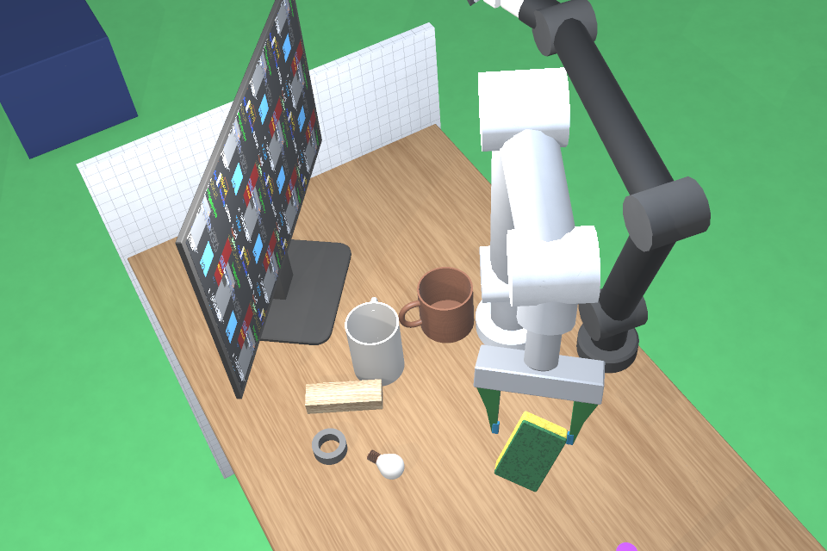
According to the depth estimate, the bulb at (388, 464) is 1.37 metres from the camera.
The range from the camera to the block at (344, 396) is 1.46 metres.
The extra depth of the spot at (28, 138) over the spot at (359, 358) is 1.65 metres.
